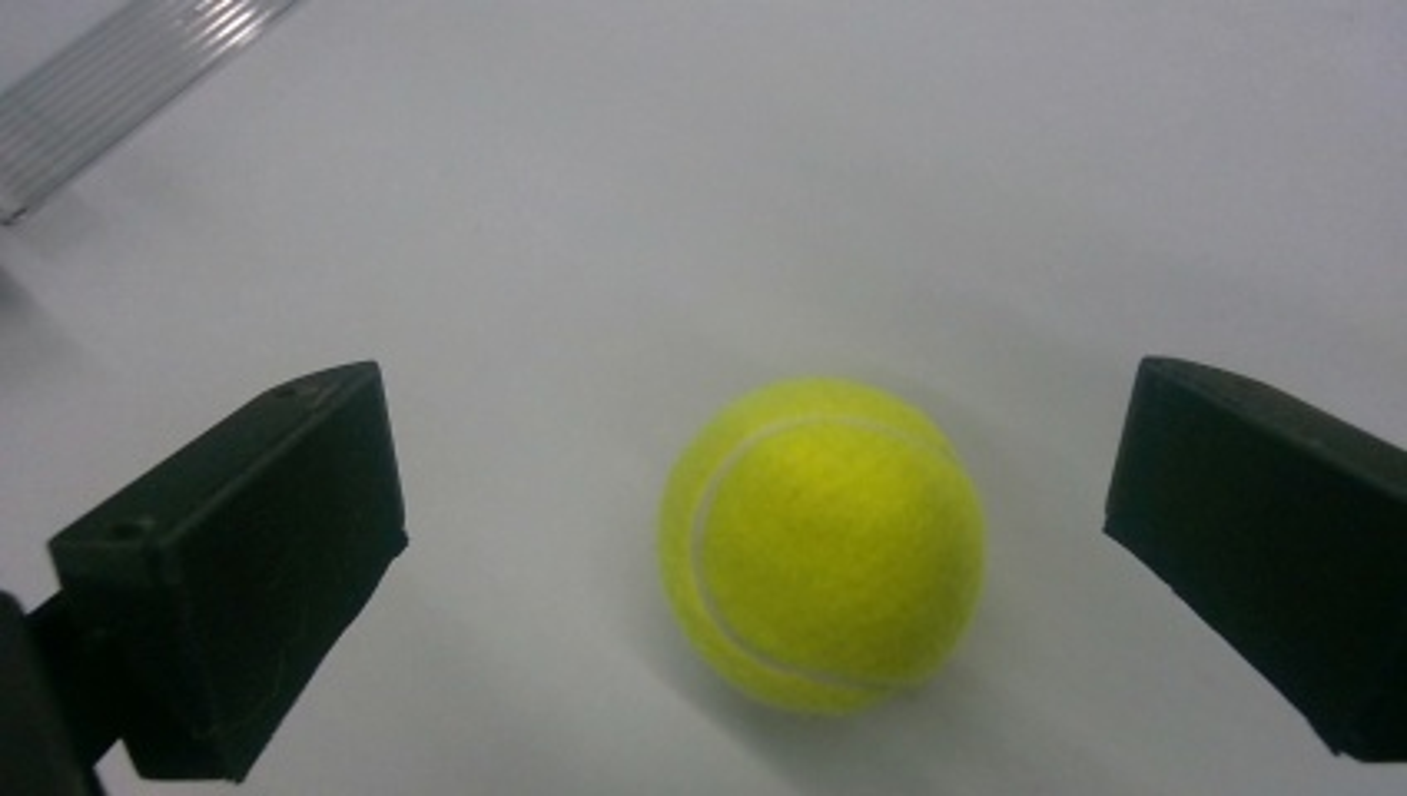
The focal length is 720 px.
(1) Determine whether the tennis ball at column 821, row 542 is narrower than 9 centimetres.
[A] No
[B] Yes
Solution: B
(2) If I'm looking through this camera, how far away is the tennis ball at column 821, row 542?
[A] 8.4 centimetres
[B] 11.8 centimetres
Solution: B
